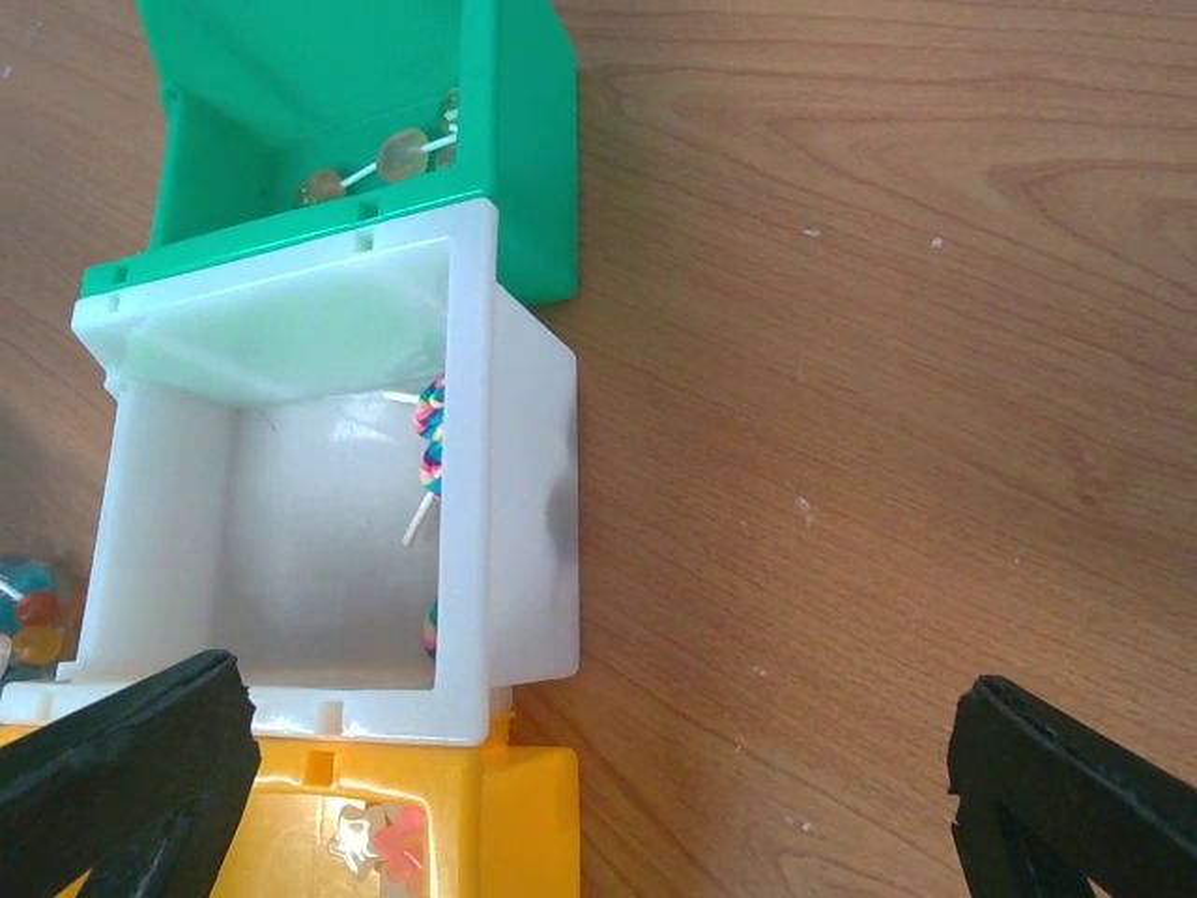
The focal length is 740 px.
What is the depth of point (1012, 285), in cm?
19.9
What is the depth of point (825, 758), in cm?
18.8
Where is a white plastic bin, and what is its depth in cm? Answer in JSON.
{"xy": [264, 491], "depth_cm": 27.4}
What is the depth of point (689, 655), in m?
0.21
